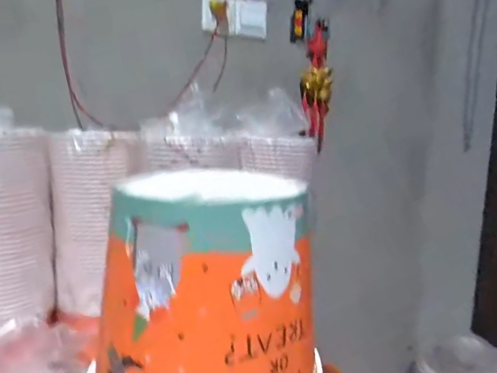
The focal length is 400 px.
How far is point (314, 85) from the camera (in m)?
1.090
